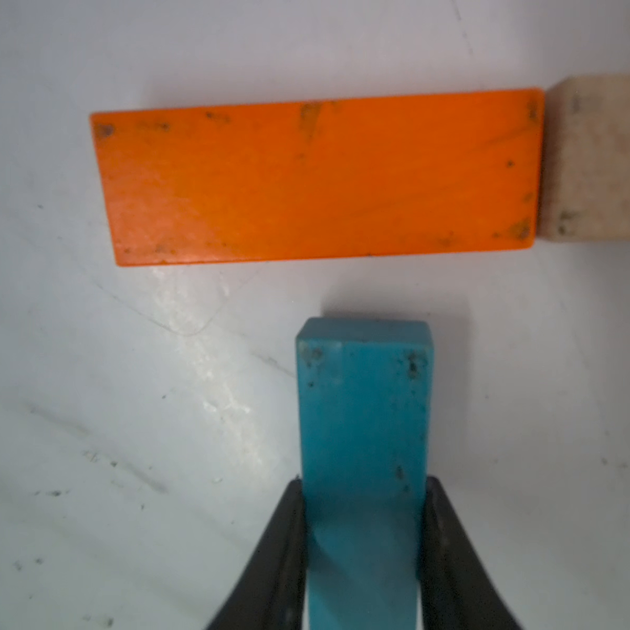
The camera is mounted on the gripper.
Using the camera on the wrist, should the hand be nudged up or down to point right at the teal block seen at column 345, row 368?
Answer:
Up
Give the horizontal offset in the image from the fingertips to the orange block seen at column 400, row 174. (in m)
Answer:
Right: 0.007 m
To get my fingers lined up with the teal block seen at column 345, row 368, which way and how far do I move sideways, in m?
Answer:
Left: 0.004 m
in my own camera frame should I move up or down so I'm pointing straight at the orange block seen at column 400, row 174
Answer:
Up
